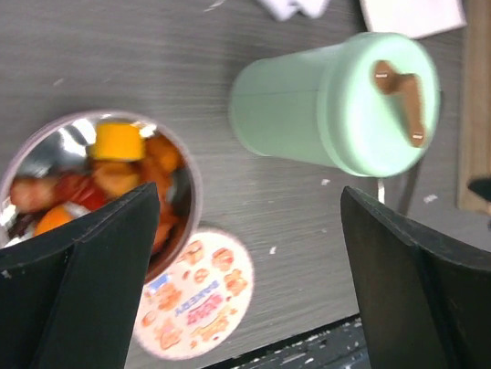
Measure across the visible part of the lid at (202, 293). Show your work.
Physical size ~ 12.9 cm
Edges: (148, 350), (245, 249)
Size in the image = sqrt((245 - 148)**2 + (350 - 249)**2) = 140 px
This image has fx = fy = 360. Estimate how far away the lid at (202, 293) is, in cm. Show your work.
Depth = focal length * physical size / size in the image = 360 * 12.9 / 140 = 33.2 cm
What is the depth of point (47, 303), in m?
0.068
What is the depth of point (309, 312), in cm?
45.1
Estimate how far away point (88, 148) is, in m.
0.282
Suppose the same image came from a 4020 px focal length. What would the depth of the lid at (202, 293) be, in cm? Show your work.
Depth = focal length * physical size / size in the image = 4020 * 12.9 / 140 = 370.4 cm
